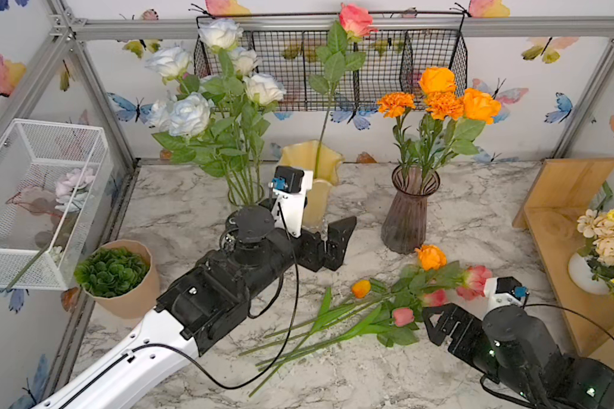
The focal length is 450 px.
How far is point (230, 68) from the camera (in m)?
0.799
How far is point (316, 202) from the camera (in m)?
0.962
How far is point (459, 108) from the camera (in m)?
0.826
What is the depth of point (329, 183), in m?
0.898
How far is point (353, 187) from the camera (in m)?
1.189
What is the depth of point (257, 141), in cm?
83.2
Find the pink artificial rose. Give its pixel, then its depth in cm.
(339, 52), 85.2 cm
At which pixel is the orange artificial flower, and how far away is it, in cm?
(479, 108), 81.4 cm
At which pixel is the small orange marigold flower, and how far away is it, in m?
(393, 104), 0.849 m
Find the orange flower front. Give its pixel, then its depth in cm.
(440, 105), 81.9 cm
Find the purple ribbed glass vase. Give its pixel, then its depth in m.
(404, 225), 0.997 m
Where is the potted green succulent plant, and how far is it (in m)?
(121, 276), 0.877 m
